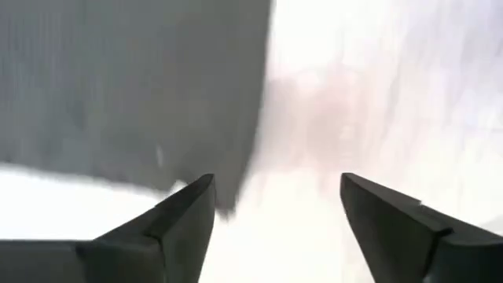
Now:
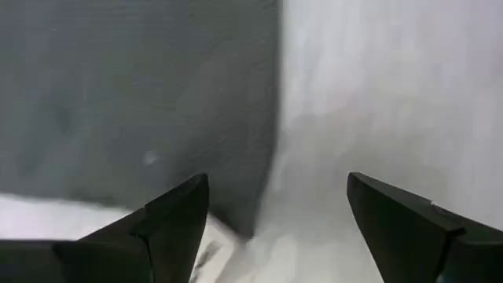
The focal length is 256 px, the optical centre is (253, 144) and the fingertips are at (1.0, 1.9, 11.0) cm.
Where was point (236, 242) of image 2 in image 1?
[220, 219]
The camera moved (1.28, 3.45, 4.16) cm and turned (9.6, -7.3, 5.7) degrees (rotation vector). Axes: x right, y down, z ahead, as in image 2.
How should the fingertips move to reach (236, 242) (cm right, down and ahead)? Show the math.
Match in image 1: (220, 219)
Lens distortion: small
Corrected for the turn = (220, 219) rotated by (-9.6, 7.3, -5.7) degrees = (262, 269)
Parallax in y = 269 − 242 = 27 px
Pixels from centre = 269 − 144 = 125 px
Depth = (focal length × move down − pixels from centre × move ahead) / parallax = (256 × 3.45 − 125 × 4.16) / 27 = (883.2 − 520) / 27 = 363.2 / 27 = 13.5 cm
Right of the camera = (x − centre x) × depth / focal length = (236 − 253) × 13.5 / 256 = -0.9 cm
Down from the camera = (y − centre y) × depth / focal length = (242 − 144) × 13.5 / 256 = 5.2 cm
Offset = (right, down, depth) − fingertips = (-0.9, 5.2, 13.5) − (1.0, 1.9, 11.0) = (-1.9, 3.3, 2.5) cm
Would the fingertips close on that exact spot? no
